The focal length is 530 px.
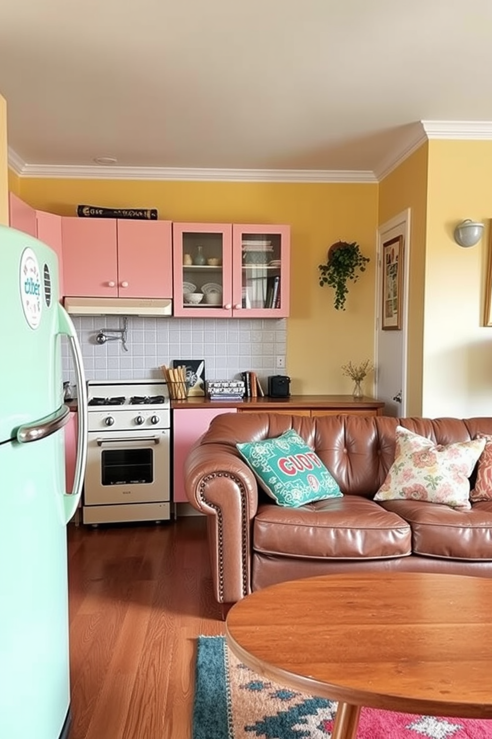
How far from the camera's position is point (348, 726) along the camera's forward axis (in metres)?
1.38

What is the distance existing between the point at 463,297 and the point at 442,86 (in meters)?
1.22

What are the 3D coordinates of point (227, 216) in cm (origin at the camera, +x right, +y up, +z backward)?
(-15, 120, -416)

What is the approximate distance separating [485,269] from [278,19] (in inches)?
77.5

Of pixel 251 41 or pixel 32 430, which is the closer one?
pixel 32 430

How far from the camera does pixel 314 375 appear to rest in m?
4.29

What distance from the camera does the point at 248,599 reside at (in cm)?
158

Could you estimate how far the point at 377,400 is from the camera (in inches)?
160

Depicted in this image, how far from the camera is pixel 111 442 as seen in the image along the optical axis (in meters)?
3.62

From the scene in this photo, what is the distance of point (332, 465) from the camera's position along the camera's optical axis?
9.58 ft

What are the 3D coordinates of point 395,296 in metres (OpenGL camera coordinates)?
(1.08, 0.53, -3.85)

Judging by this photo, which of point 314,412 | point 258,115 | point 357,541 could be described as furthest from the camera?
point 314,412

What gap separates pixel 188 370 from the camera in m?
4.16

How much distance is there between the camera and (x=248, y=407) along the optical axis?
12.2ft

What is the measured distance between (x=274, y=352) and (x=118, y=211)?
1.57 m

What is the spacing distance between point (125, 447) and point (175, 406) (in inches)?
17.4

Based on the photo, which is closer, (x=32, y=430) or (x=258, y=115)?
(x=32, y=430)

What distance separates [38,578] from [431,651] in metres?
1.01

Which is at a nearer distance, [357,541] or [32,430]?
[32,430]

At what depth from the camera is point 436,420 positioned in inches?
119

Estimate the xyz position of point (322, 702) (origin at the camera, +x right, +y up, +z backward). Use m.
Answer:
(0.26, -1.15, -1.83)

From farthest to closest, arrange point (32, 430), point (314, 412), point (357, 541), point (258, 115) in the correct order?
point (314, 412), point (258, 115), point (357, 541), point (32, 430)

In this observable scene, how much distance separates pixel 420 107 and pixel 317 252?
1.40 metres
